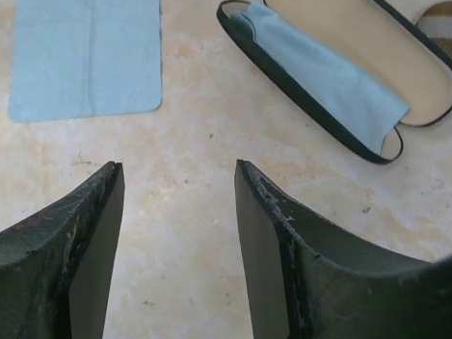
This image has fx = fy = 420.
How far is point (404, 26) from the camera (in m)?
0.267
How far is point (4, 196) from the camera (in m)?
0.340
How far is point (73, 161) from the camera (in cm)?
33.7
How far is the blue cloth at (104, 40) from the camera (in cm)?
38.3
